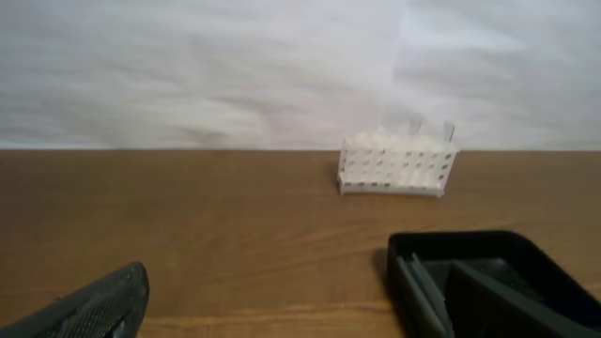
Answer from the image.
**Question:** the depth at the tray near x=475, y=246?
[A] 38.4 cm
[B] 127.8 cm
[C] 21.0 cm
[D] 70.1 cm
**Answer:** [A] 38.4 cm

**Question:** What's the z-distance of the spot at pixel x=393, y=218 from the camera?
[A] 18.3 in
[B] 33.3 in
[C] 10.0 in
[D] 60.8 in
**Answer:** [A] 18.3 in

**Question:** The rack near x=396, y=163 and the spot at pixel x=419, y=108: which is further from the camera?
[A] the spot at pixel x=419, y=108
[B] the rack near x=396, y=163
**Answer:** [A] the spot at pixel x=419, y=108

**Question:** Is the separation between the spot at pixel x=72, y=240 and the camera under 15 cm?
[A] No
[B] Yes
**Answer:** [A] No

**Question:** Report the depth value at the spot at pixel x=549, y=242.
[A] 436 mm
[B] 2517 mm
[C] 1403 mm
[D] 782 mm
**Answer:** [A] 436 mm

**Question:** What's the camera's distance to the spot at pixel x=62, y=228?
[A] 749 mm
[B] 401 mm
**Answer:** [B] 401 mm

